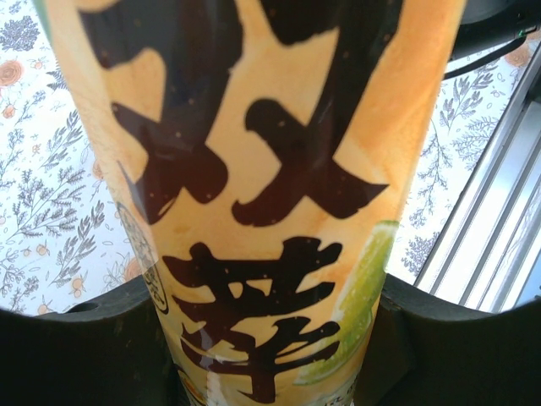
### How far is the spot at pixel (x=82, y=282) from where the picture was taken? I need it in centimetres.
Its depth is about 37.4 centimetres.

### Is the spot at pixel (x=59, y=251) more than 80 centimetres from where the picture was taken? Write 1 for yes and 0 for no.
0

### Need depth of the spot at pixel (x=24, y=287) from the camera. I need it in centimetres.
About 37.9 centimetres.

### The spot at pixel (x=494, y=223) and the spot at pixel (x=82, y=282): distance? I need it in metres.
About 0.457 metres, straight-line.

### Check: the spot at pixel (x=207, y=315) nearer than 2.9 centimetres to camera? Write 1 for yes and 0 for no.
0

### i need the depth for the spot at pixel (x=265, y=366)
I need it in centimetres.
7.3 centimetres or so.

